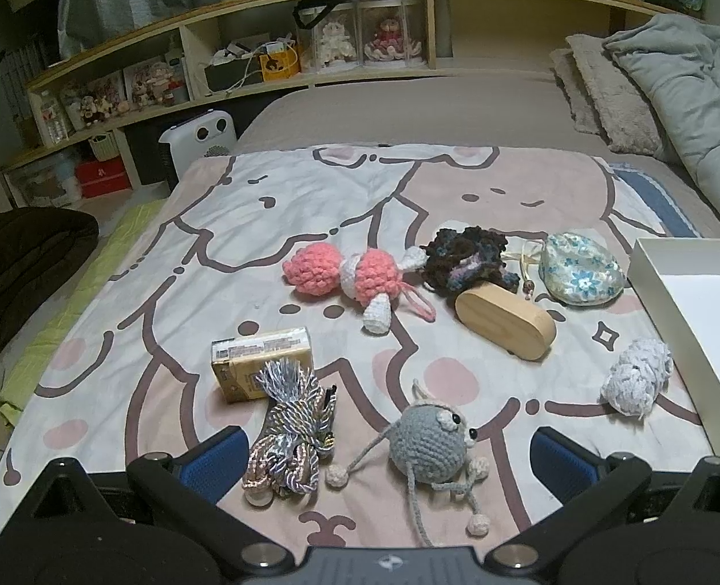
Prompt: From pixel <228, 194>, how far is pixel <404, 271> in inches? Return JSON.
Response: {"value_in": 13.2}

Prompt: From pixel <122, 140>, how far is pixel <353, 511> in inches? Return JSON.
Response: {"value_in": 56.7}

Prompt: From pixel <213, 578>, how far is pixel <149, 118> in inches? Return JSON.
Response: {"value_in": 57.3}

